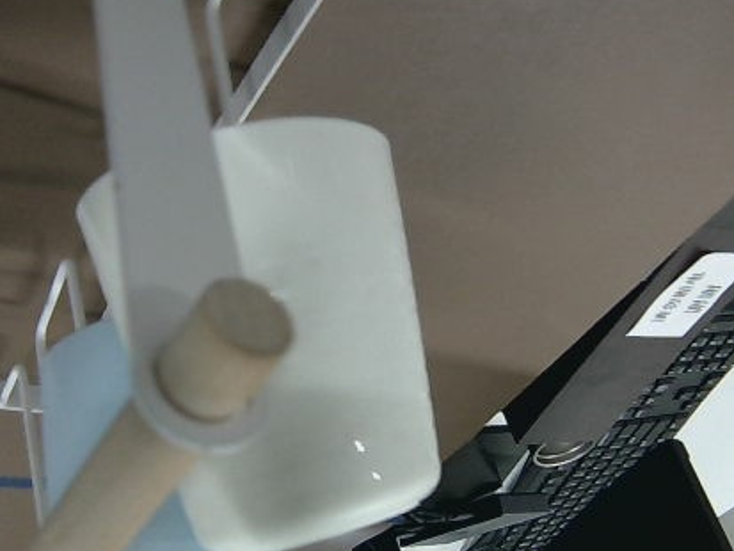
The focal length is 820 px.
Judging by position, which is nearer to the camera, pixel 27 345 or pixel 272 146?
pixel 272 146

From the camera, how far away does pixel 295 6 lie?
260mm

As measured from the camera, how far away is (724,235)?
484 millimetres

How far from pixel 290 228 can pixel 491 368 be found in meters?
0.31

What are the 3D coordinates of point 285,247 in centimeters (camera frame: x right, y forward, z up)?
(-1.6, 16.4, 0.5)

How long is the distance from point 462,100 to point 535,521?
66.2 cm

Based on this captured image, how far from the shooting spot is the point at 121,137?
13.8cm

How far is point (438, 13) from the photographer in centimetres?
28.1

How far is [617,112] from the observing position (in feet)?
1.10

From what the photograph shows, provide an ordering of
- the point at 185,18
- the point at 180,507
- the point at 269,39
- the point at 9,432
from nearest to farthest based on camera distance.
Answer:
the point at 185,18 → the point at 180,507 → the point at 269,39 → the point at 9,432

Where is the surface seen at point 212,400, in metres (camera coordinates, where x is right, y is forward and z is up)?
(-0.020, 0.106, -0.016)

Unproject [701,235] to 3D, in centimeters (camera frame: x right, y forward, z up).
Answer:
(19.5, 47.8, 2.3)

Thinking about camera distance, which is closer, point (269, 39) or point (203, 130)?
point (203, 130)

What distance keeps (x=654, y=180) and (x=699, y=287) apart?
0.17m

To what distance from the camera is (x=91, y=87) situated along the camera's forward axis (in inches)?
10.45

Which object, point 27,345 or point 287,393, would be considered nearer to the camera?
point 287,393

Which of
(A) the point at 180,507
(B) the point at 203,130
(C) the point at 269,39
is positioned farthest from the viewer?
(C) the point at 269,39

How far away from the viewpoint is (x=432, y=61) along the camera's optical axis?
294mm

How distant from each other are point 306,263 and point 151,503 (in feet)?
0.20

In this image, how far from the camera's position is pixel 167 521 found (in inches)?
8.00

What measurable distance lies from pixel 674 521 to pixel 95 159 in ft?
1.33

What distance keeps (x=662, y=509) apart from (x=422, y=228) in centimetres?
28.0

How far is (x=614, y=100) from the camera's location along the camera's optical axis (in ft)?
1.08
